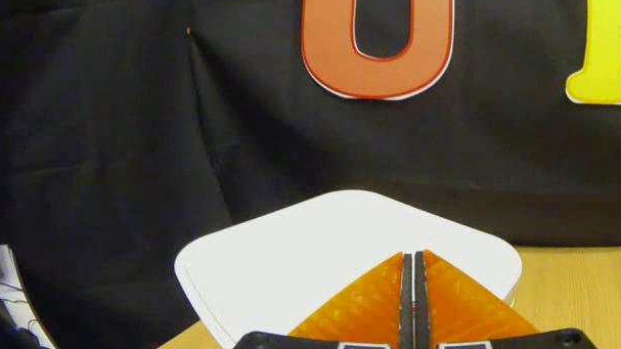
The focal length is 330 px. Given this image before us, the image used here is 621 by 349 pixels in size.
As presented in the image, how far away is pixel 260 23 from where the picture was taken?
0.66 meters

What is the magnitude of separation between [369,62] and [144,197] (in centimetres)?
62.6

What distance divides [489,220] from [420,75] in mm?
344

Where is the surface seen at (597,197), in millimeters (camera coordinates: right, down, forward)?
(513, 77, 433)

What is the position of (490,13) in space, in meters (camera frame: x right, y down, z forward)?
(0.306, -0.323, 0.448)

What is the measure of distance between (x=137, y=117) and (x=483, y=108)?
75.5cm

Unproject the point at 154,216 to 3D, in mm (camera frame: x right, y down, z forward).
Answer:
(-394, 131, 747)

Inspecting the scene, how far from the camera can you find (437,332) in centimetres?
7.7

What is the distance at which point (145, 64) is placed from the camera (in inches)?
27.14

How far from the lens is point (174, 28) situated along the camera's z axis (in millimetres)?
711

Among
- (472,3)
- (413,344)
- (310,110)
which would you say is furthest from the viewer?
(310,110)

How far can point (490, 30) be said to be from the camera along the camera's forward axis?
460 mm

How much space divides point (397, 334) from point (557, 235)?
62.1cm

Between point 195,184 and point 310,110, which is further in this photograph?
point 195,184

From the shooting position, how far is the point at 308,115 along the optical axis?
2.119 feet

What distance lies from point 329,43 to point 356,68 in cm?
8.2

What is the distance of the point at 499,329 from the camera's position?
0.07m

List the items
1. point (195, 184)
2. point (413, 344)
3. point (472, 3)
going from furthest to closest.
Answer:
point (195, 184) → point (472, 3) → point (413, 344)

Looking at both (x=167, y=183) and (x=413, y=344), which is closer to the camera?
(x=413, y=344)

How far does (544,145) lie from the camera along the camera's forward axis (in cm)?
47.0

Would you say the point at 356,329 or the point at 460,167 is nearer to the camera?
the point at 356,329

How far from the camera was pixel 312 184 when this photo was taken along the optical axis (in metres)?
0.69

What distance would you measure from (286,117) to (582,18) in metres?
0.61
